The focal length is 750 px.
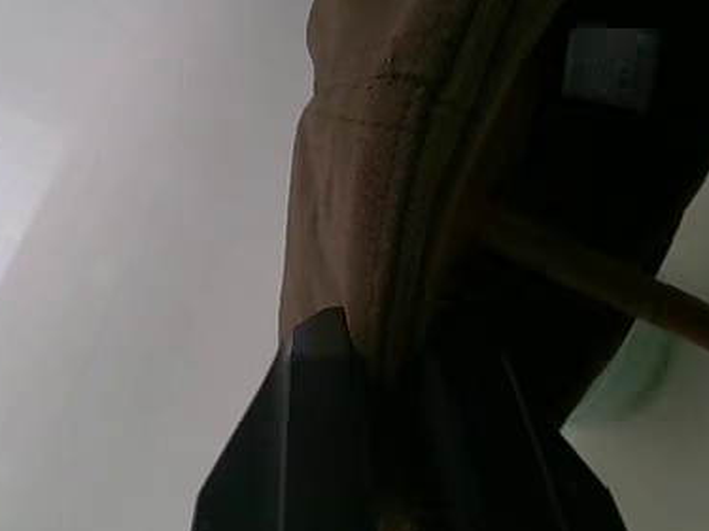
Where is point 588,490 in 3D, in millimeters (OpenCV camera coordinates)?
(21, 20, 68)

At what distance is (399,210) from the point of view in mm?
78

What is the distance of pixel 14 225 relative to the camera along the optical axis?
0.670 meters

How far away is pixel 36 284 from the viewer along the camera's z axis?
0.662 metres

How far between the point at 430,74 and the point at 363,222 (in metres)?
0.017

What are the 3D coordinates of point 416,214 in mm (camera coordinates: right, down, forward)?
(6, -5, 78)

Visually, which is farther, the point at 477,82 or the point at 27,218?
the point at 27,218

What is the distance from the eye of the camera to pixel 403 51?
7.8 cm

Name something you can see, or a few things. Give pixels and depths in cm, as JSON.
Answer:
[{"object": "soft brown fabric cap", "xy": [458, 101], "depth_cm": 7.8}]

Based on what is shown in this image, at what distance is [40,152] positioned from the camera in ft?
2.272

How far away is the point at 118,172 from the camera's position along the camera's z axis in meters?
0.711

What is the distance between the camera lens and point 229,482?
0.067 meters

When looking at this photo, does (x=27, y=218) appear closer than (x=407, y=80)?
No

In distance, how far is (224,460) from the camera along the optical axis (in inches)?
2.68

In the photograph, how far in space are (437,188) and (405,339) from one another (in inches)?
0.64
